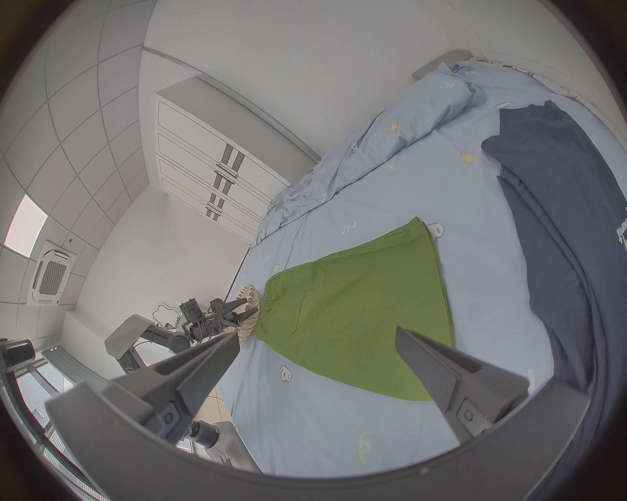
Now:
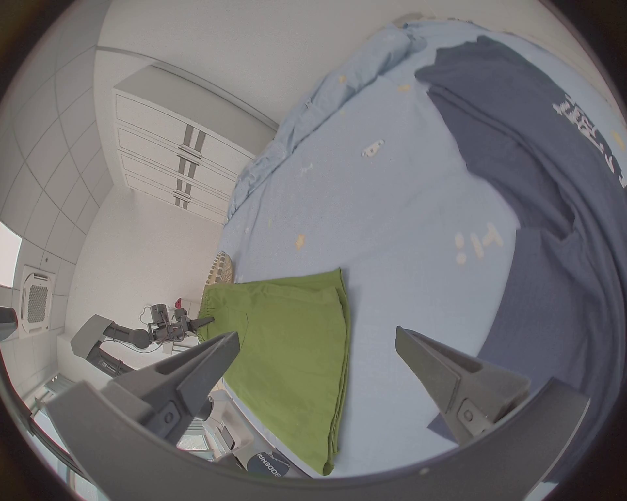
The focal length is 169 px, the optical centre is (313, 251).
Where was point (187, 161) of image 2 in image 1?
[223, 178]
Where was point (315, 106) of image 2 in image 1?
[362, 152]
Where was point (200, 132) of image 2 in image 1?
[239, 153]
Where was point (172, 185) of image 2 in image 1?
[206, 197]
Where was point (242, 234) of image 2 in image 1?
[270, 271]
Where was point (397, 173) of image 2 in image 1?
[456, 281]
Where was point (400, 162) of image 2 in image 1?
[461, 267]
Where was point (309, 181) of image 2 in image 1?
[351, 245]
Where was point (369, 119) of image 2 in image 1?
[426, 189]
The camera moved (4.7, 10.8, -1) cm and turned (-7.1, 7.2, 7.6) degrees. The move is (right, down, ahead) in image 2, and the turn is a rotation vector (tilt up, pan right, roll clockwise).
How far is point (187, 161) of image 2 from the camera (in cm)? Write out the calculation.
Match in image 1: (223, 178)
Lens distortion: too large to triangulate
Depth by eye ≈ 131.1 cm
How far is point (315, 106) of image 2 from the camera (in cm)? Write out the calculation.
Match in image 1: (362, 152)
Lens distortion: too large to triangulate
Depth by eye ≈ 50.9 cm
